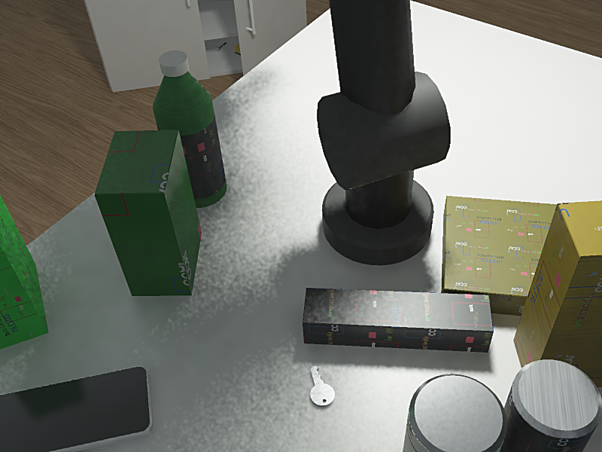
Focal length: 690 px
Q: Tell me the distance between the camera and the key at <320, 390>. Measure in cm.
A: 66.1 centimetres
Q: how far away is the spot at pixel <7, 203> from the camera in this shot
Measure in cm.
A: 220.8 centimetres
Q: I want to know how far the box at <397, 319> is from the camera. Measure in cm.
A: 67.2 centimetres
Q: Between the box at <397, 319> and the bottle at <193, 125>, what's the distance? Measure in cm.
A: 30.4 centimetres
Q: How far is the key at <320, 390> to the spot at pixel <466, 269>? Measure in cm.
A: 19.8 centimetres
Q: Work out whether the bottle at <193, 125> or the spot at pixel <332, 50> is the more distant one.
A: The spot at pixel <332, 50>
Q: Could you estimate how much farther the spot at pixel <466, 269> is from the camera than the spot at pixel <410, 422>? Measure in cm.
A: 19.2 centimetres
